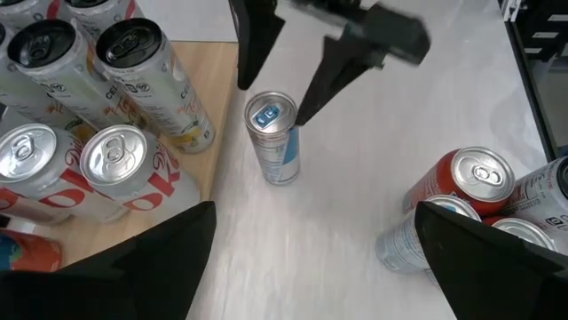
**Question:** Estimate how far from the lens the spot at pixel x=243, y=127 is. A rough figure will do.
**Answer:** 17 in

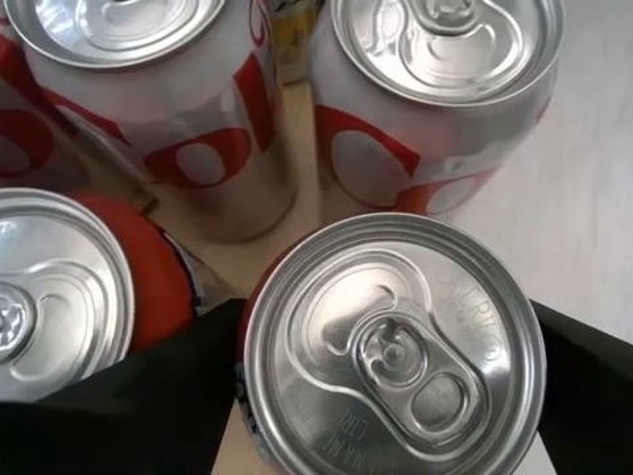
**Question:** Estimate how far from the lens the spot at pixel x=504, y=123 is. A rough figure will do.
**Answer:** 4 in

